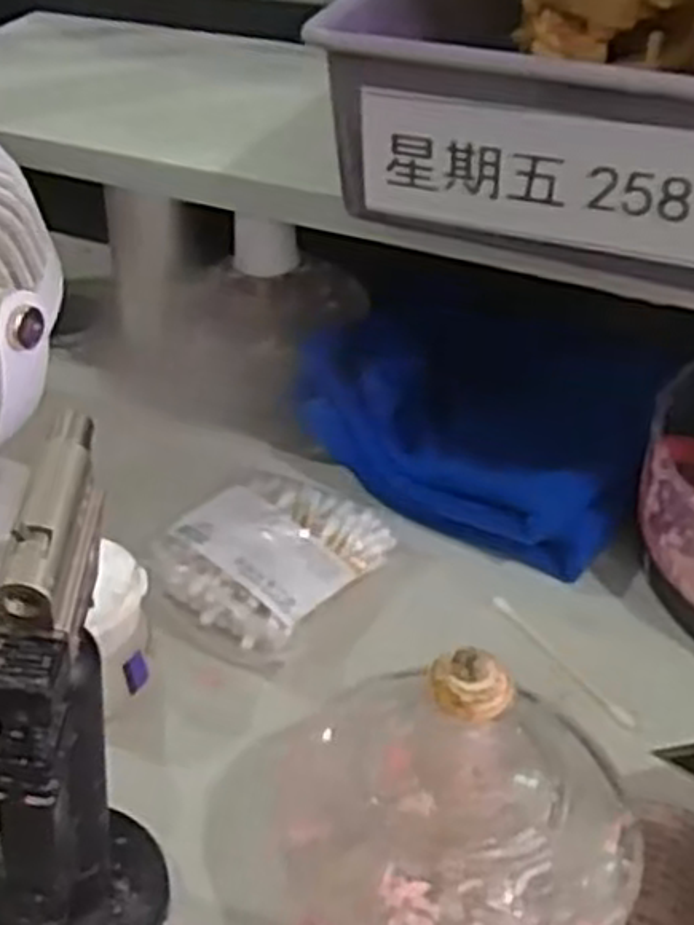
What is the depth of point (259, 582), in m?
0.41
